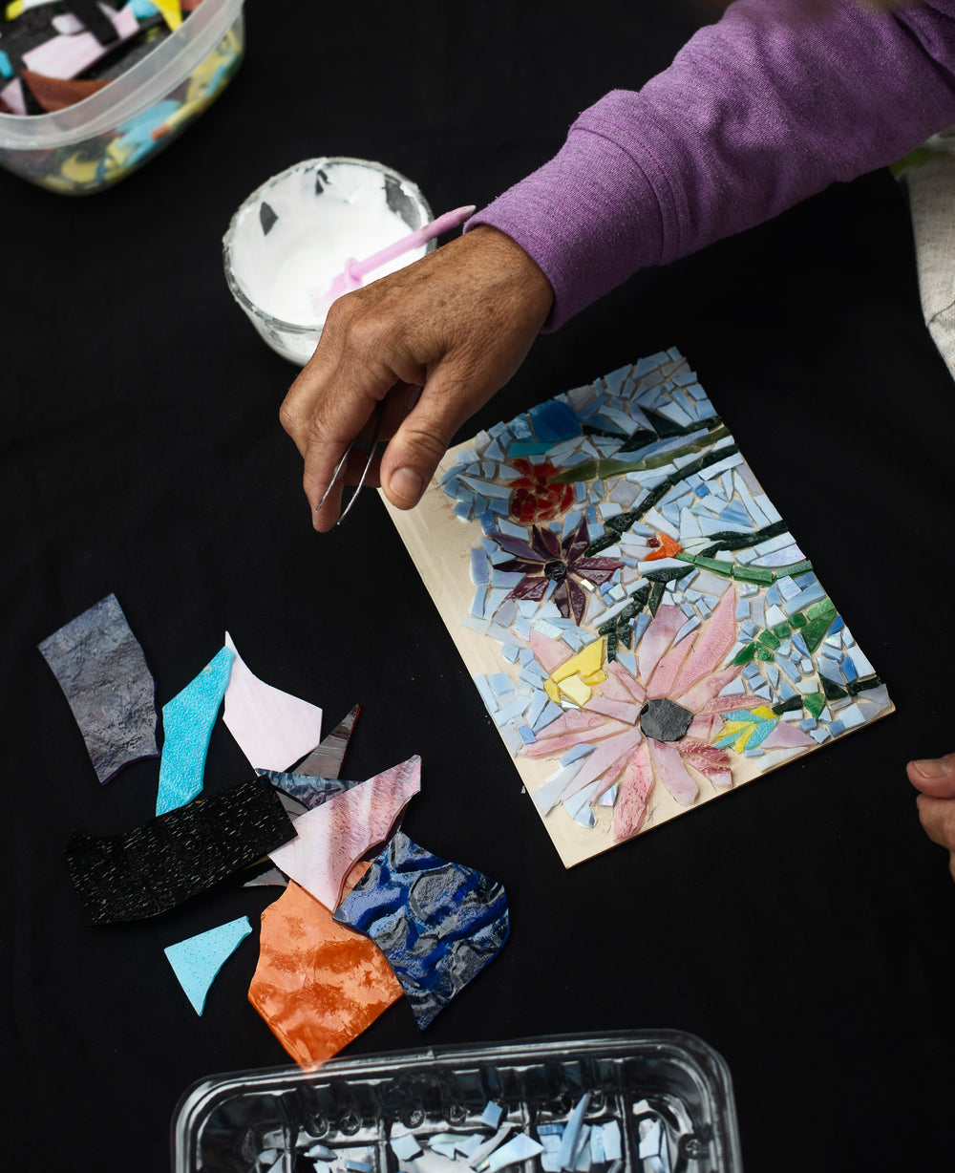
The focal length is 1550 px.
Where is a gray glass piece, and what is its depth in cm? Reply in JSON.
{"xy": [106, 686], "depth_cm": 104.2}
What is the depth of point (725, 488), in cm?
106.4
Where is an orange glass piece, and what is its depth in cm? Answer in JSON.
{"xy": [317, 976], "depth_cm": 97.0}
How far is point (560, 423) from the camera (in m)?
1.08
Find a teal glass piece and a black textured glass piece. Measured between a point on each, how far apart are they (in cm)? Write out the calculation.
Teal glass piece: pixel (190, 734), depth: about 102.8 cm
Black textured glass piece: pixel (176, 853), depth: about 99.3 cm
Gap in the image plane: about 7.3 cm
Depth gap = 102.8 - 99.3 = 3.5 cm
Total distance = sqrt(gap in the image plane^2 + depth gap^2) = sqrt(7.3^2 + 3.5^2) = 8.1 cm
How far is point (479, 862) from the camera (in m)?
0.99
